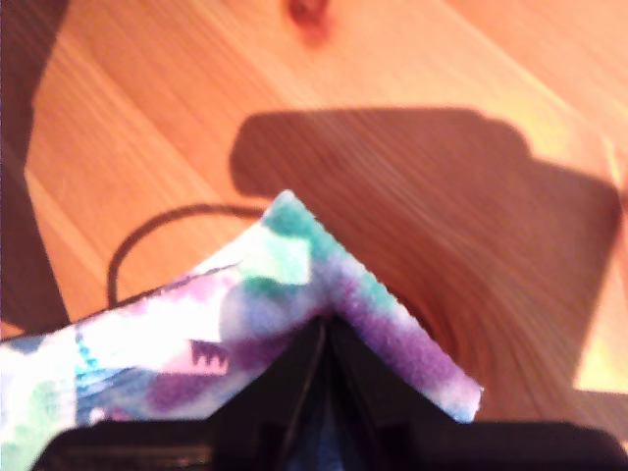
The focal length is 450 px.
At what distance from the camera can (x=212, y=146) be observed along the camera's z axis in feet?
0.50

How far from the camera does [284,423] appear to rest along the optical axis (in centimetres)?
7.5

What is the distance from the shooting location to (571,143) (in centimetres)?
12.7

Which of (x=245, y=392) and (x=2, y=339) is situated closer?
(x=245, y=392)

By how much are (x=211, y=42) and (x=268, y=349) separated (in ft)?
0.34

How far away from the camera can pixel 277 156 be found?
0.15 meters

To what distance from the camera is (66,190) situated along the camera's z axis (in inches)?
6.46

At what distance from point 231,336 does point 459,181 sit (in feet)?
0.27

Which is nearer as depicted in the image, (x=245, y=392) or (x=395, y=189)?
(x=245, y=392)

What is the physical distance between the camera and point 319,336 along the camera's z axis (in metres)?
0.12

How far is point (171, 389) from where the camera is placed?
14.3 centimetres

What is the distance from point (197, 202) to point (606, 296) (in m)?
0.13

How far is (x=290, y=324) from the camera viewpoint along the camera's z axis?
132 mm

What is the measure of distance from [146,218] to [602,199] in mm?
142

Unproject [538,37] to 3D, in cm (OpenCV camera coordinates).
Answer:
(6.3, -5.7, 13.0)

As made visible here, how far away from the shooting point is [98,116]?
0.16 m

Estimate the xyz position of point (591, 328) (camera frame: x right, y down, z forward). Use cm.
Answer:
(7.4, 2.5, 12.3)

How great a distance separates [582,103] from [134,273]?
0.493 ft

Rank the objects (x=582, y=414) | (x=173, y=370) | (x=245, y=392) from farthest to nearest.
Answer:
(x=173, y=370) → (x=582, y=414) → (x=245, y=392)

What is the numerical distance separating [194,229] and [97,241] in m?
0.04

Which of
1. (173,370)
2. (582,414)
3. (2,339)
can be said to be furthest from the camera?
(2,339)

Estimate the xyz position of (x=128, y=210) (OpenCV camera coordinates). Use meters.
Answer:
(-0.068, -0.009, 0.158)
